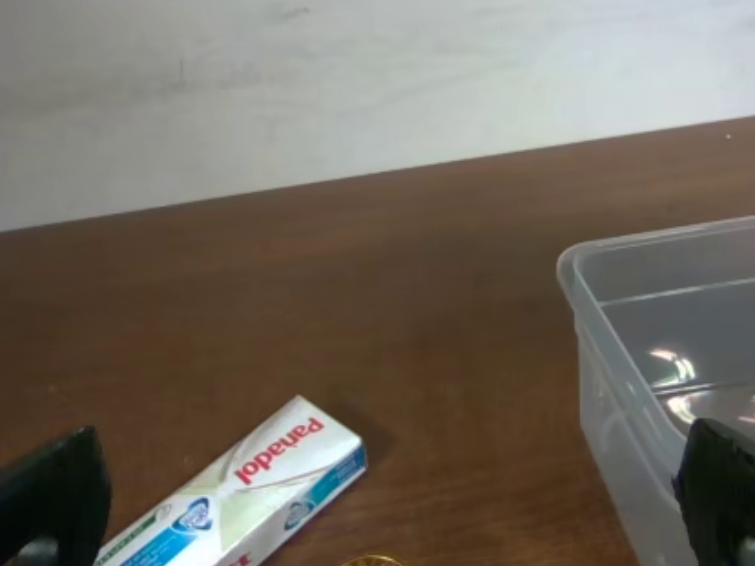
The lateral and vertical move bringing the gripper in line with the box @ 248,501 is 6.6 cm left and 14.1 cm down.
The fingertips would draw even with the box @ 248,501 after a forward move of 11.0 cm.
